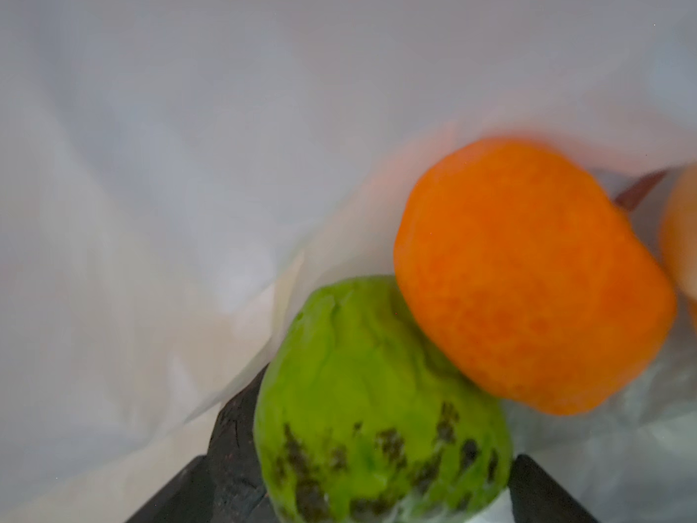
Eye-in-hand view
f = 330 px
[request] On which side should I place a label so it sits over the near-black fruit at column 236, row 483, left or right?
[reply] Left.
[request] Trading the positions of the bright green fruit at column 375, row 406 and the near-black fruit at column 236, row 483, which of them, the bright green fruit at column 375, row 406 or the near-black fruit at column 236, row 483, moves to the right?
[reply] The near-black fruit.
[request] If a point cloud filter discards everything beyond a cutoff distance, which of the bright green fruit at column 375, row 406 or the near-black fruit at column 236, row 483 could survive while the other is cut?
[reply] The bright green fruit.
[request] First claim: the near-black fruit at column 236, row 483 is closer to the camera than the bright green fruit at column 375, row 406. Second claim: the bright green fruit at column 375, row 406 is closer to the camera than the near-black fruit at column 236, row 483. Which should be rejected, the second claim or the first claim?
[reply] The first claim.
